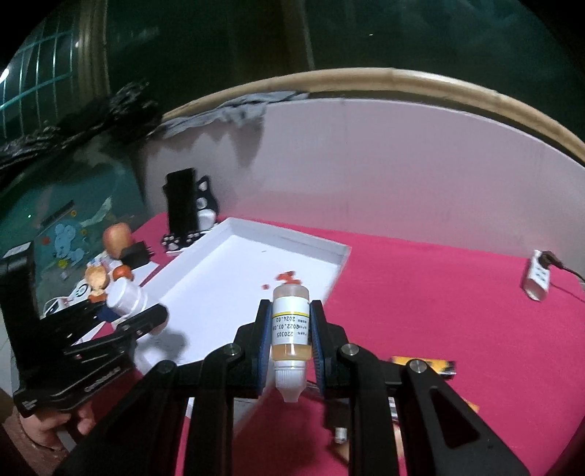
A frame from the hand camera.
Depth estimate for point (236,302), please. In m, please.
0.318 m

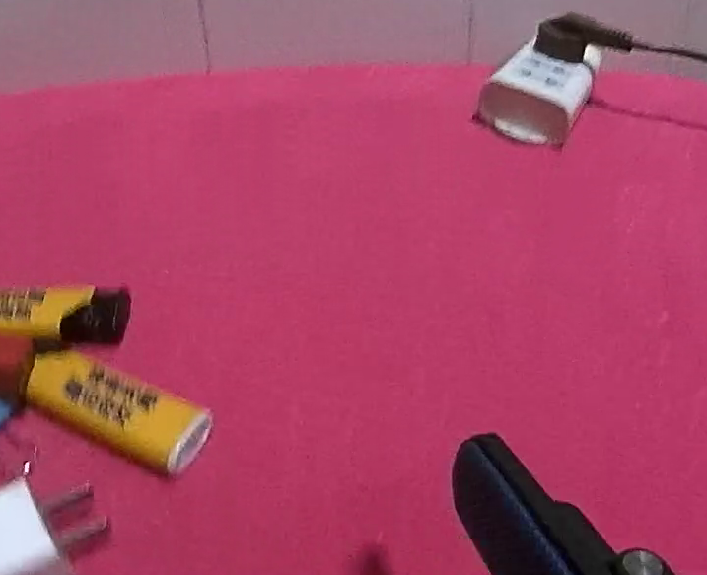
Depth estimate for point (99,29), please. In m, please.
0.375 m

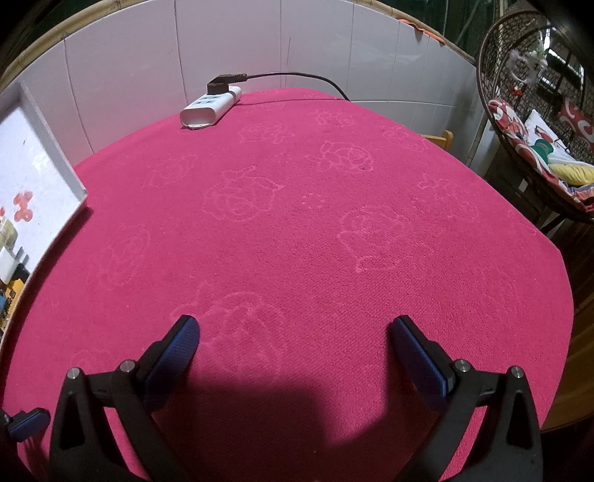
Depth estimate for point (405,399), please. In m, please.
0.087 m

